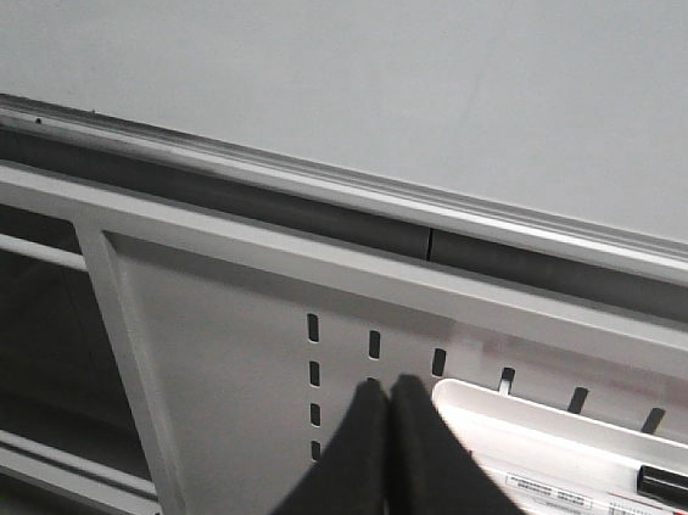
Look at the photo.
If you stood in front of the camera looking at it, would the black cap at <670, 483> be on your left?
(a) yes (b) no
(a) yes
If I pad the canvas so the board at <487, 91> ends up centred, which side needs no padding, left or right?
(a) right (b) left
(b) left
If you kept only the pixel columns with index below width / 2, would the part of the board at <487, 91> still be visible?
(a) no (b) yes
(a) no
